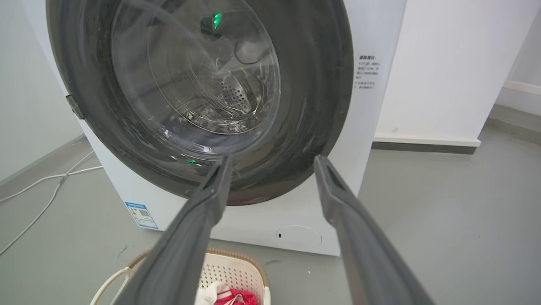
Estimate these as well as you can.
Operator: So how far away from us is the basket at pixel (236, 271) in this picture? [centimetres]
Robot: 45.7cm
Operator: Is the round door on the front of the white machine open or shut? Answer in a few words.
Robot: It is shut.
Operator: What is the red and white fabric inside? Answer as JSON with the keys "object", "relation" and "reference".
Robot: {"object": "red and white fabric", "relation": "in", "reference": "basket"}
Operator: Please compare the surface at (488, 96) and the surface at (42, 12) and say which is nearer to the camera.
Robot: the surface at (42, 12)
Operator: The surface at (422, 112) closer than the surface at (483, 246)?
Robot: no
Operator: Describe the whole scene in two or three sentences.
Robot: A white front-loading washing machine with a large dark round door stands on a grey floor against pale walls. Below it, at the bottom of the view, is a light-coloured basket with red and white fabric in it. Two dark gripper fingers reach in from the bottom of the picture.
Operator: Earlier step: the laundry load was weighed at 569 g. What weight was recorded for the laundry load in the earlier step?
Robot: The laundry load was recorded at 569 g.
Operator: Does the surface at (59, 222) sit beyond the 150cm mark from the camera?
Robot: no
